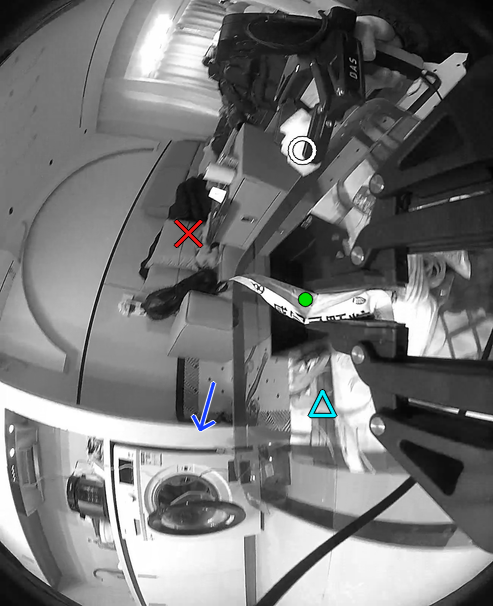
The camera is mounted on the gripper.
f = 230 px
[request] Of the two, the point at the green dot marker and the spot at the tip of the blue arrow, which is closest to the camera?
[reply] point at the green dot marker
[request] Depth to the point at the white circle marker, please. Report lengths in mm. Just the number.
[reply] 163
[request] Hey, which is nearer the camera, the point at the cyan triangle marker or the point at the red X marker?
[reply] point at the cyan triangle marker
